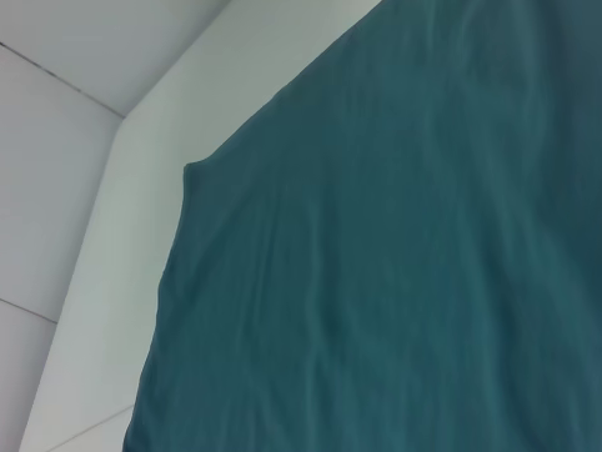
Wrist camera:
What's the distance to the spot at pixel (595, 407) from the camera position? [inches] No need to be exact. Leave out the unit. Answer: 13
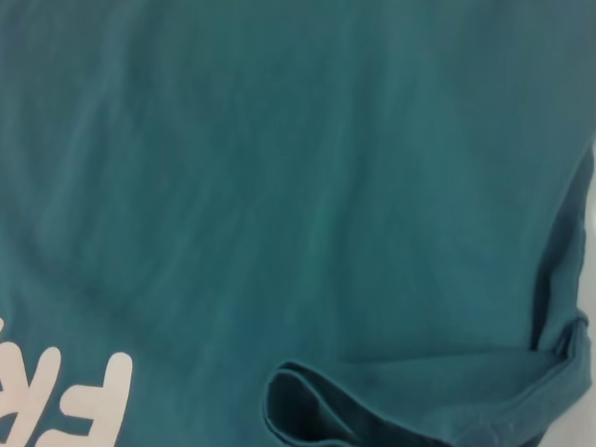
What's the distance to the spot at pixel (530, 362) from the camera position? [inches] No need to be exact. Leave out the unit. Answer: 9
